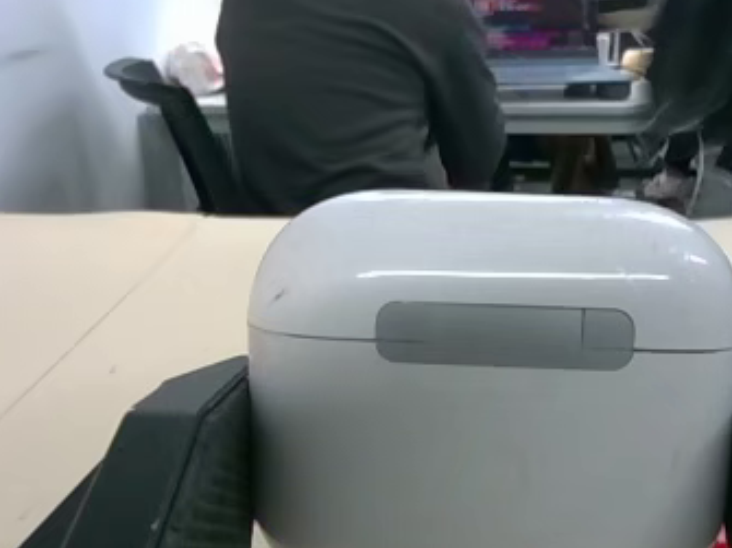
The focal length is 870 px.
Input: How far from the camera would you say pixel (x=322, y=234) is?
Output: 9.2 centimeters
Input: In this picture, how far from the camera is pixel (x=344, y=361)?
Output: 8.7 centimeters
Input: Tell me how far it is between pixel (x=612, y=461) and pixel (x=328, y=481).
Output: 2.9 centimeters
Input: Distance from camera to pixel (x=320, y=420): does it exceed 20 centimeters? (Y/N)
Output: N
